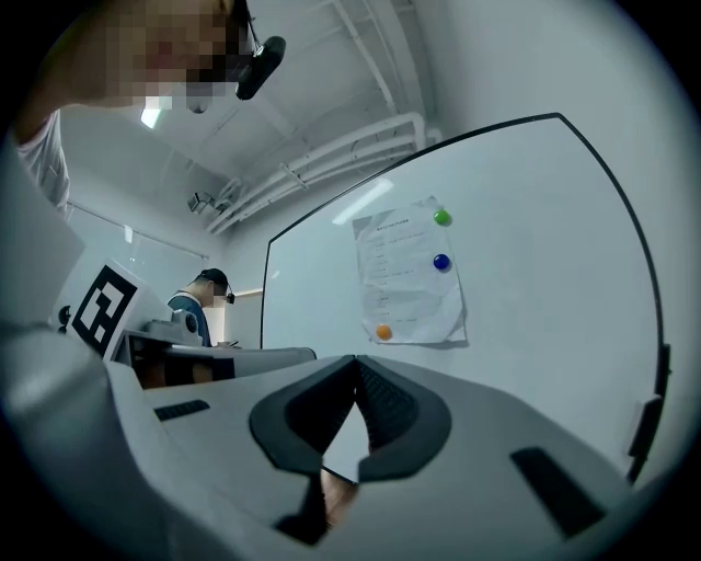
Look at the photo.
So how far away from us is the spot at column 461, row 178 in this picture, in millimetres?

288

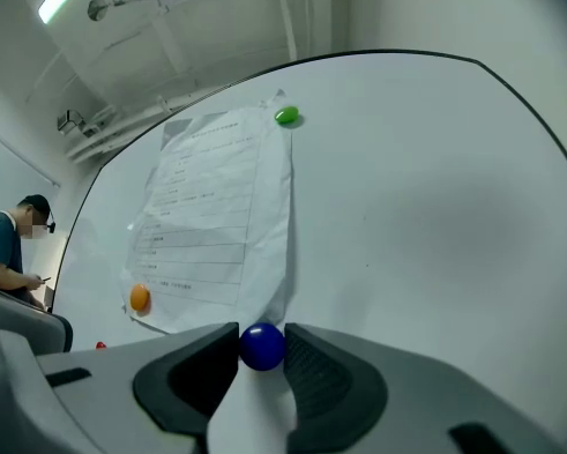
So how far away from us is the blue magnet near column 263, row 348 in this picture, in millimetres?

98

